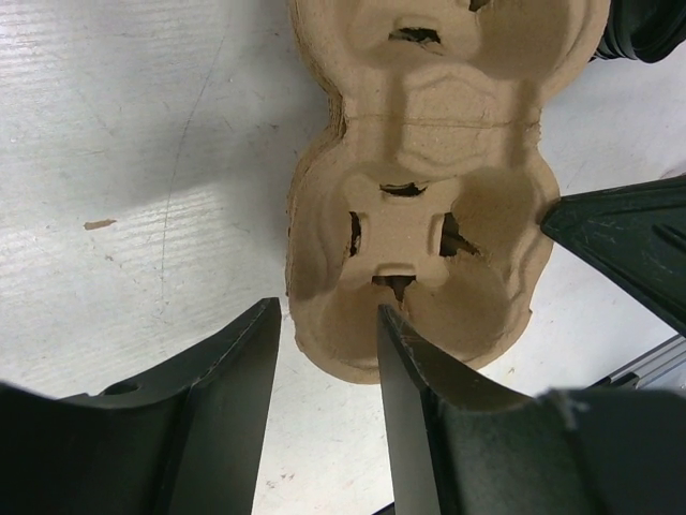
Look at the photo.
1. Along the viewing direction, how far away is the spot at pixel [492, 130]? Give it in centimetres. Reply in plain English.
I'd estimate 14.5 cm.
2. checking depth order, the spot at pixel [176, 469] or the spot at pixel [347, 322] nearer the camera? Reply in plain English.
The nearer one is the spot at pixel [176, 469].
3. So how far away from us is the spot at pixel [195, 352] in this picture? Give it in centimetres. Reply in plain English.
Somewhere near 9.5 cm.
